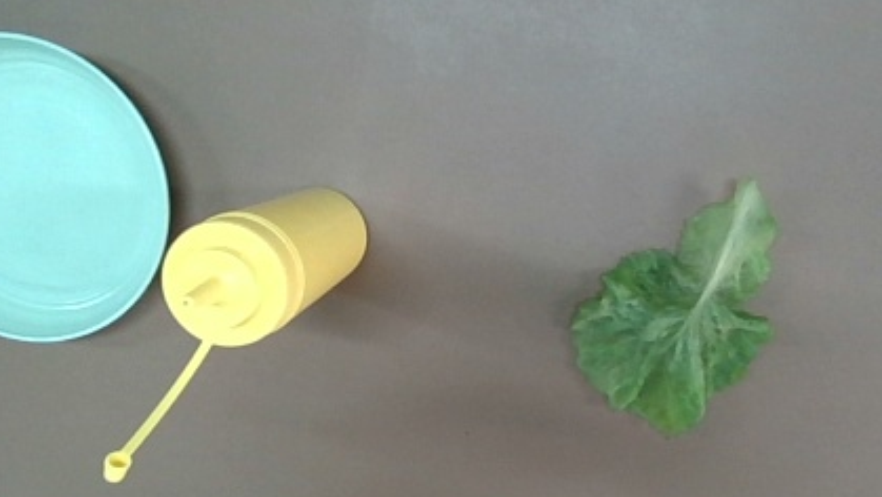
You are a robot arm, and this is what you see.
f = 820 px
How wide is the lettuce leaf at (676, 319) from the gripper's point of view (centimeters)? 10.4 cm
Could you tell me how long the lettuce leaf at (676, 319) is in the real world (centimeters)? 15.7 cm
